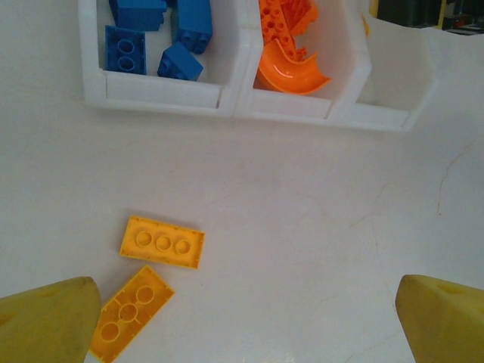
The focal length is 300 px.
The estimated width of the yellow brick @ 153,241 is 31 millimeters.
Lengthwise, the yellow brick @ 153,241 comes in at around 62 millimeters.
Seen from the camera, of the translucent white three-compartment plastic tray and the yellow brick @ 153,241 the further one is the translucent white three-compartment plastic tray.
